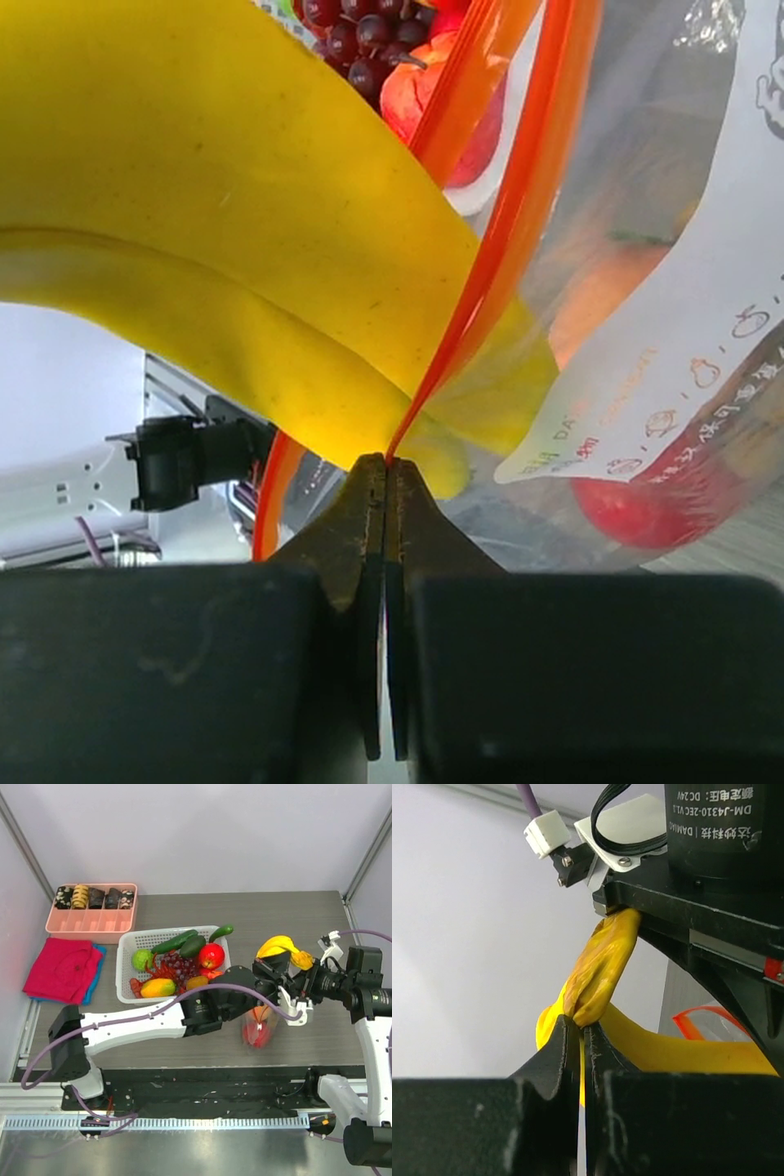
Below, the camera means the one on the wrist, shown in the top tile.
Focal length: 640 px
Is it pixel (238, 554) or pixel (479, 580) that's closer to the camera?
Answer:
Pixel (479, 580)
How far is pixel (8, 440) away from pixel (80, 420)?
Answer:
9.0 cm
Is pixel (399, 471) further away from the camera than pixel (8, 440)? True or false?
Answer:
False
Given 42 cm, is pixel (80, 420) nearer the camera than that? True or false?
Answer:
False
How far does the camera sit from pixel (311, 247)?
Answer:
14.2 cm
